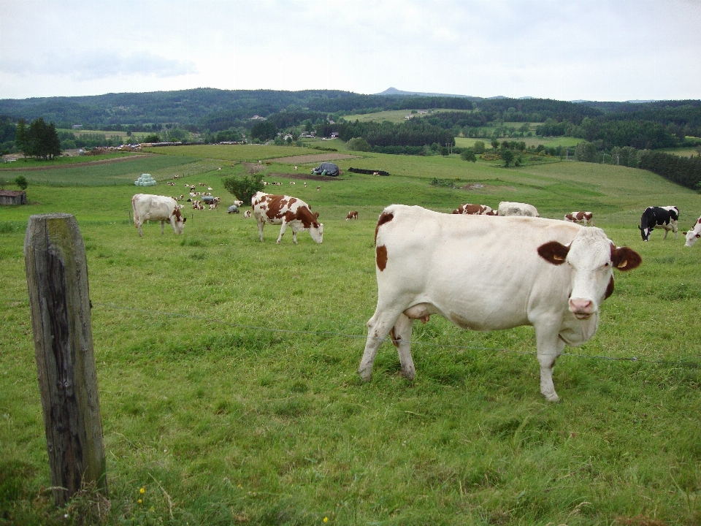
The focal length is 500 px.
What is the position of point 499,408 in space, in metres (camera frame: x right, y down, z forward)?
(1.78, 1.75, 6.04)

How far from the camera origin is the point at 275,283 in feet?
39.4

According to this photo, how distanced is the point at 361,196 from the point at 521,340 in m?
49.7

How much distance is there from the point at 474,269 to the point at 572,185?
76144mm

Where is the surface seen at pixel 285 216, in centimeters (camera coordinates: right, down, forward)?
(-251, -180, 1958)

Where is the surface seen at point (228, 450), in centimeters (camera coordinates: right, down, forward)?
(-121, 187, 502)

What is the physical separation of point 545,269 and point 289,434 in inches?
143

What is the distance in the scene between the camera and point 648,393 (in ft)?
21.5

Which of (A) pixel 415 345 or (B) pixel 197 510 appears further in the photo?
(A) pixel 415 345

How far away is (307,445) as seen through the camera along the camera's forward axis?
518 cm

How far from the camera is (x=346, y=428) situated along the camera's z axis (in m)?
5.54

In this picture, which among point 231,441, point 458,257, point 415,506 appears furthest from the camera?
point 458,257

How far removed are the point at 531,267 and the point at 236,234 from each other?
1632cm

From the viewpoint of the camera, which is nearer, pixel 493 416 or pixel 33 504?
pixel 33 504

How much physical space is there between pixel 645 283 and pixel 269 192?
48.8 metres

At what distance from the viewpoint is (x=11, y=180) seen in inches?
2320

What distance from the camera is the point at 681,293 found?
11148 millimetres

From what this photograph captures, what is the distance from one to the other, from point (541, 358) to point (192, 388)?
4502 millimetres

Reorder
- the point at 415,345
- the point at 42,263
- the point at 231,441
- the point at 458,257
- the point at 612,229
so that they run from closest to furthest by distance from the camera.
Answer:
the point at 42,263 < the point at 231,441 < the point at 458,257 < the point at 415,345 < the point at 612,229

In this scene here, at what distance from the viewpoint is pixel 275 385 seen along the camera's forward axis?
663 centimetres

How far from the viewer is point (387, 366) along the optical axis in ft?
24.1

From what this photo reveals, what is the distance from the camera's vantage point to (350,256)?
16.1 meters

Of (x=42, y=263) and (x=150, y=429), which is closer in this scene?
(x=42, y=263)
